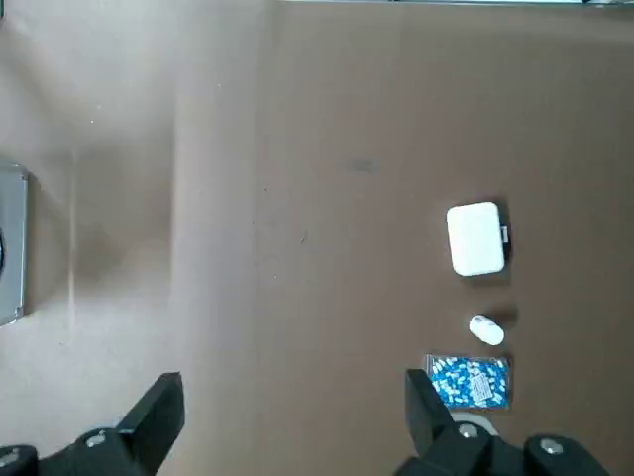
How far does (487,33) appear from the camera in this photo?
606 mm

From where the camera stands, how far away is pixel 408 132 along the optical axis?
611 millimetres

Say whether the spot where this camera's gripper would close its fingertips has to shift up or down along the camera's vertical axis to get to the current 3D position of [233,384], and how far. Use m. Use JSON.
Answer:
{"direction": "down", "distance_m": 0.182}

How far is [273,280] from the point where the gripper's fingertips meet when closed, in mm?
468

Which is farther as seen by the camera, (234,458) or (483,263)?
(234,458)

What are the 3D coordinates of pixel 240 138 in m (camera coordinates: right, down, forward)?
(-0.124, -0.162, 0.611)

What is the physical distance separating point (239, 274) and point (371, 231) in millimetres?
224

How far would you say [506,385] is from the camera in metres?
0.62

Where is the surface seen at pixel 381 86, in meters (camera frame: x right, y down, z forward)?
(0.101, -0.243, 0.608)

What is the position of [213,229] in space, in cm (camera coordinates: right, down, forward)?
(-16.8, -1.6, 61.7)

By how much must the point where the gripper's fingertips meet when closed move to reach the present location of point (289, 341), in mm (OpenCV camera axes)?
(-38, 111, 468)

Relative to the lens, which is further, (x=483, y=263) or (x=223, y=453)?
(x=223, y=453)

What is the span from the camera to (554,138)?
611mm

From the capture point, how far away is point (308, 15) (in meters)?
0.60

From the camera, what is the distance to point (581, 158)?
2.010ft

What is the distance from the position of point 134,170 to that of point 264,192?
21.4 cm

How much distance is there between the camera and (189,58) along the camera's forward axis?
0.61 meters

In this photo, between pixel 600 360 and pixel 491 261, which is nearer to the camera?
pixel 491 261

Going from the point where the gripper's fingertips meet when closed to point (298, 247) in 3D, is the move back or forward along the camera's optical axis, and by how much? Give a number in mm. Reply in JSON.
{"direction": "forward", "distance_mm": 462}

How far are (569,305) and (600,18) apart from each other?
1.511 feet

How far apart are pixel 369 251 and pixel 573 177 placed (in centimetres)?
35.1

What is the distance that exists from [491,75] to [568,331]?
0.43 meters

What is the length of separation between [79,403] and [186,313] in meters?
0.23

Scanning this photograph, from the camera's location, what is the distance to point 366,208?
0.61 metres

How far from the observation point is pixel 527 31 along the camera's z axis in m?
0.61
